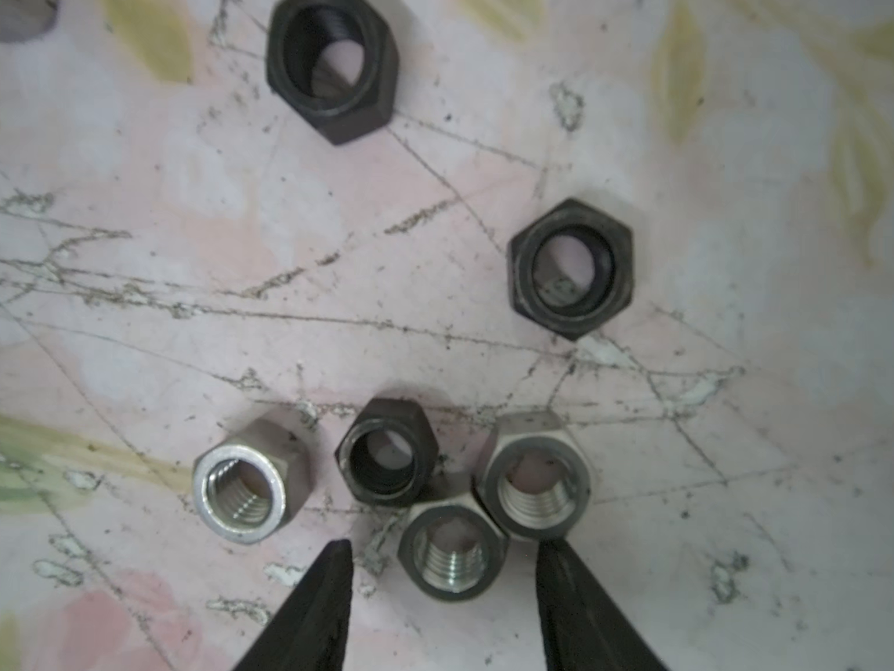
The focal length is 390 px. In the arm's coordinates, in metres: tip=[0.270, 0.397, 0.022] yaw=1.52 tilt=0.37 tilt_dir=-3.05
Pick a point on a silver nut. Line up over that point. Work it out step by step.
Silver nut: pixel (452, 554)
Where the gripper would land: (443, 563)
Error right in the picture: about 0.002 m
Error up in the picture: about 0.000 m
Picture right, in the arm's axes = (cos(yaw), sin(yaw)) = (cos(1.52), sin(1.52)) = (0.051, 0.999)
Picture up, in the arm's axes = (-sin(yaw), cos(yaw)) = (-0.999, 0.051)
Move = error right * picture right + error up * picture up = 0.002 * (0.051, 0.999) + 0.000 * (-0.999, 0.051) = (0.000, 0.002) m
Target = tip + move = (0.270, 0.397) + (0.000, 0.002) = (0.270, 0.399) m
Length of the move = sqrt(0.000^2 + 0.002^2) = 0.002 m
Lined up already (within 0.02 m)? 0.002 < 0.02, so yes
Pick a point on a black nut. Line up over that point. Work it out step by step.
Black nut: pixel (386, 454)
Where the gripper would land: (443, 563)
Error right in the picture: about -0.014 m
Error up in the picture: about 0.024 m
Picture right, in the arm's axes = (cos(yaw), sin(yaw)) = (cos(1.52), sin(1.52)) = (0.051, 0.999)
Picture up, in the arm's axes = (-sin(yaw), cos(yaw)) = (-0.999, 0.051)
Move = error right * picture right + error up * picture up = -0.014 * (0.051, 0.999) + 0.024 * (-0.999, 0.051) = (-0.025, -0.013) m
Target = tip + move = (0.270, 0.397) + (-0.025, -0.013) = (0.245, 0.384) m
Length of the move = sqrt((-0.025)^2 + (-0.013)^2) = 0.028 m
Lined up already (within 0.02 m)? 0.028 >= 0.02, so no
